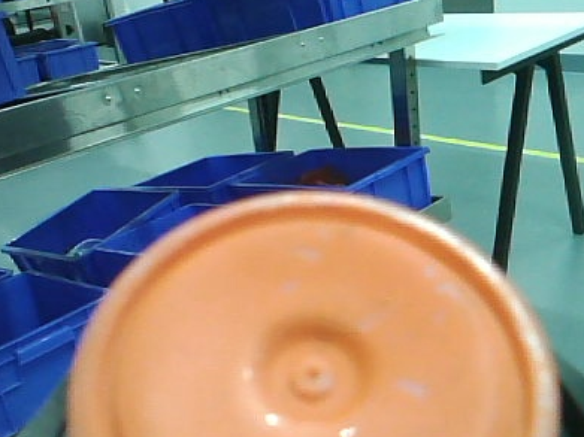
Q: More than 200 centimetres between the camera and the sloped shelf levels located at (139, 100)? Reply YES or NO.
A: NO
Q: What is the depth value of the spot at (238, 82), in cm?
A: 137.1 centimetres
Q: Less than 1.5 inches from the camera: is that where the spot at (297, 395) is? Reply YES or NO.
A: NO
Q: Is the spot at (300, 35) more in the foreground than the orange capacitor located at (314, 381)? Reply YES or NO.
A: NO
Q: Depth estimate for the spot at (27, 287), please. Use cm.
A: 162.3 centimetres
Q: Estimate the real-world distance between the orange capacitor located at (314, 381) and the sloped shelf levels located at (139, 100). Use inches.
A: 37.7 inches
